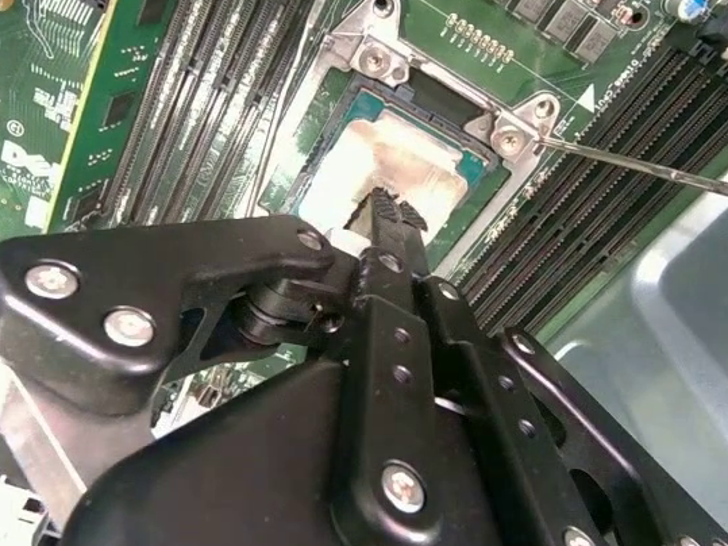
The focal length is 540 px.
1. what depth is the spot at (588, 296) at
approx. 19.6 centimetres
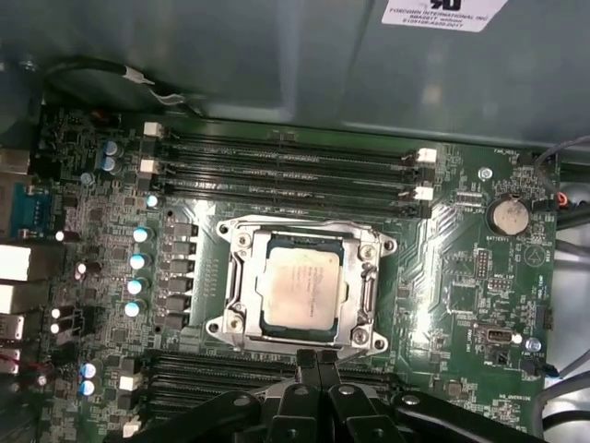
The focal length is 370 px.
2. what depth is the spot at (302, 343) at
approx. 20.1 centimetres
